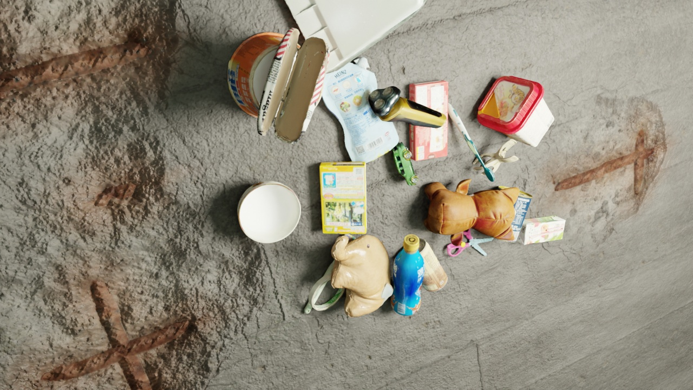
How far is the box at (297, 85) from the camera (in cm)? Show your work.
Edge pixels: (311, 36), (281, 139)
True size ≈ 15.7 cm
Size in pixels = sqrt((311 - 281)^2 + (139 - 36)^2) = 107 px
Focal length ≈ 500 px
Distance from the camera = focal length * true size / size in pixels = 500 * 15.7 / 107 = 73.4 cm
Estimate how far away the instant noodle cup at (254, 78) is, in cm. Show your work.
Edge pixels: (270, 31), (243, 111)
True size ≈ 13.8 cm
Size in pixels = sqrt((270 - 243)^2 + (111 - 31)^2) = 84 px
Distance from the camera = focal length * true size / size in pixels = 500 * 13.8 / 84 = 82.1 cm
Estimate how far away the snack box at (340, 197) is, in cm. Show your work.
Edge pixels: (342, 161), (343, 234)
True size ≈ 13.9 cm
Size in pixels = sqrt((343 - 342)^2 + (234 - 161)^2) = 73 px
Distance from the camera = focal length * true size / size in pixels = 500 * 13.9 / 73 = 95.2 cm
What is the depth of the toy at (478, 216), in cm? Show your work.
Edge pixels: (424, 191), (519, 191)
True size ≈ 20.1 cm
Size in pixels = 519 - 424 = 95 px
Distance from the camera = focal length * true size / size in pixels = 500 * 20.1 / 95 = 105.8 cm
